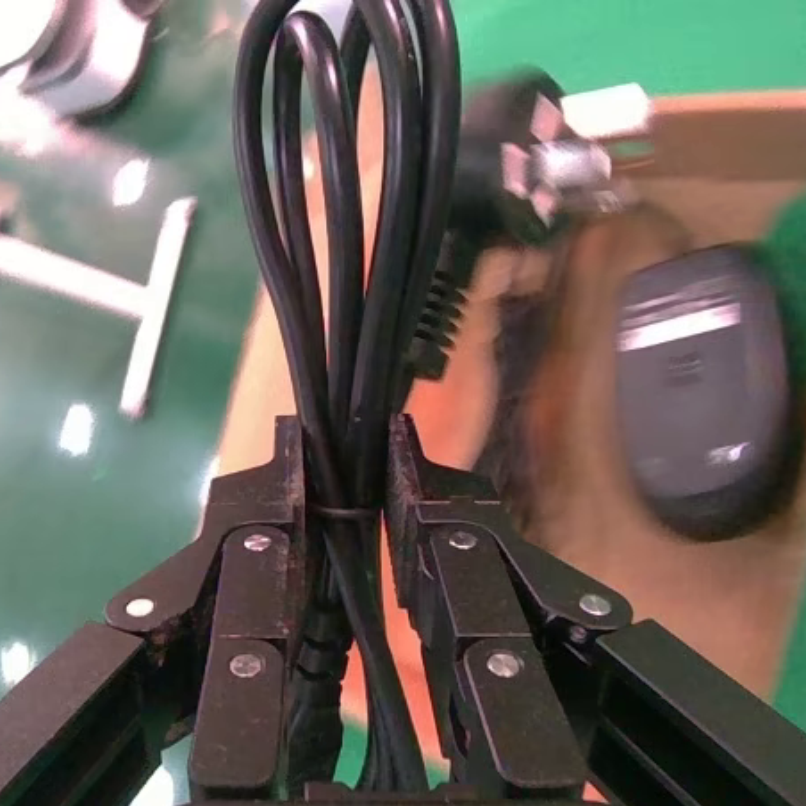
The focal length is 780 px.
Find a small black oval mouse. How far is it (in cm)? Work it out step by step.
Pixel: (735, 419)
Edges: (697, 249), (708, 540)
Span in the image = sqrt((708 - 697)^2 + (540 - 249)^2) = 291 px
Actual span: about 9.3 cm
Distance = focal length * actual span / span in the image = 780 * 9.3 / 291 = 24.9 cm
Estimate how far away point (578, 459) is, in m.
0.292
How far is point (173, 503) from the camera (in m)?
0.422
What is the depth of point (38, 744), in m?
0.086
